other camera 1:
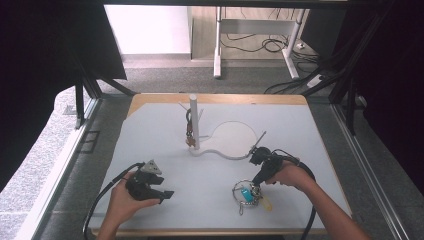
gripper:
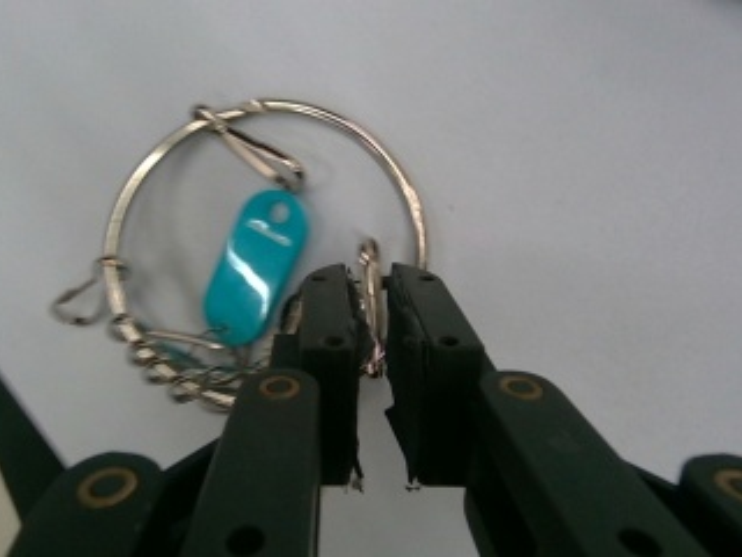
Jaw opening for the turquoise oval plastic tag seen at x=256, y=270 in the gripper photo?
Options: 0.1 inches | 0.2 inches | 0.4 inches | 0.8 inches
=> 0.8 inches
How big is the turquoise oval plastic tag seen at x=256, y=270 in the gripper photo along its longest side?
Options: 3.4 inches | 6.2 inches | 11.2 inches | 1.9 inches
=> 1.9 inches
